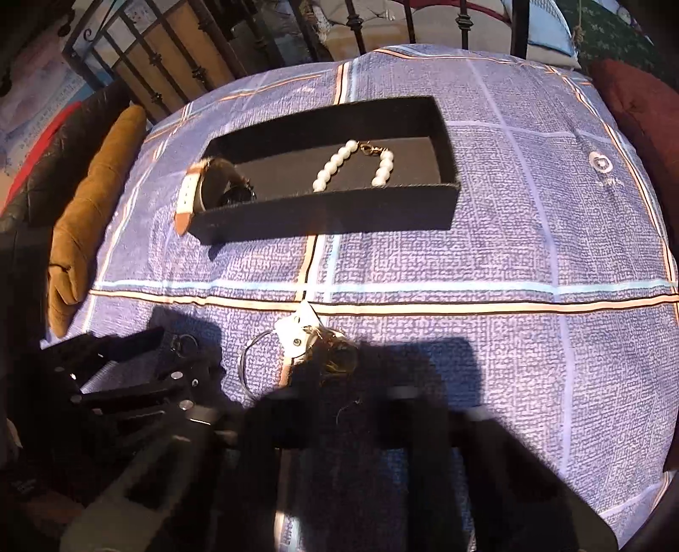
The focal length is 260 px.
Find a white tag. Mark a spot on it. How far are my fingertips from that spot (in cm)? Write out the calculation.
Where the fingertips would meet: pixel (340, 346), depth ≈ 12.9 cm
White tag: pixel (288, 328), depth ≈ 15.1 cm
Ahead = object depth − fingertip depth = 15.1 − 12.9 = 2.2 cm
Right of the fingertips ≈ -3.1 cm
Down from the fingertips ≈ -0.4 cm
Straight-line distance = √(ahead² + right² + down²) = √(2.2² + (-3.1)² + (-0.4)²) = 3.8 cm
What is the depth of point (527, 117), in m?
0.171
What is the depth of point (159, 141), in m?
0.340
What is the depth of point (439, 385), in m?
0.119
